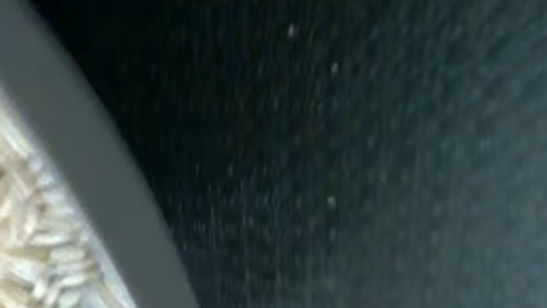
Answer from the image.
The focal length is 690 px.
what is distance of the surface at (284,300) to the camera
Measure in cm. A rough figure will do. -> 14 centimeters
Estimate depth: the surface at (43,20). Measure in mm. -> 119 millimeters
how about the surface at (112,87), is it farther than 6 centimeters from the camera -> Yes
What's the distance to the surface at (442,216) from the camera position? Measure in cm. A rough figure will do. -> 13 centimeters
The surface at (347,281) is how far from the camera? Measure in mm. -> 136 millimeters
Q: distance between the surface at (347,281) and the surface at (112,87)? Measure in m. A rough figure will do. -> 0.06 meters
